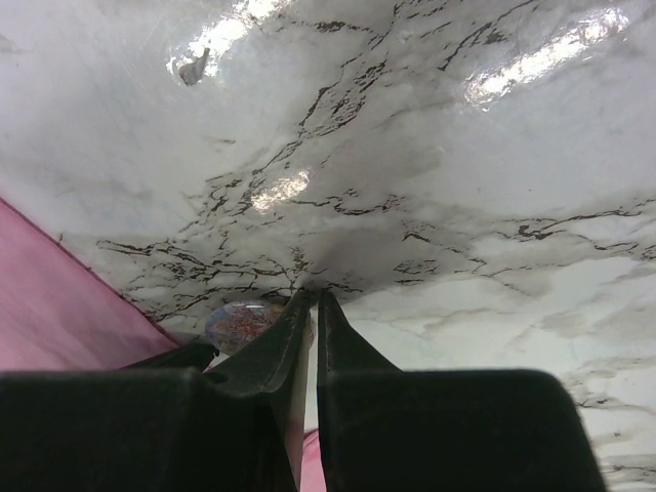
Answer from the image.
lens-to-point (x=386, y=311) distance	149 mm
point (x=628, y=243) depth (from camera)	115 mm
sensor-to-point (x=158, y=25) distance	95 mm
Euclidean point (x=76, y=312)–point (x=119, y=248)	53 mm
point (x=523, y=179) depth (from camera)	107 mm
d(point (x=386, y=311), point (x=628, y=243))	78 mm
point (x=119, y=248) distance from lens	149 mm
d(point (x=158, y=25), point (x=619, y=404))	213 mm
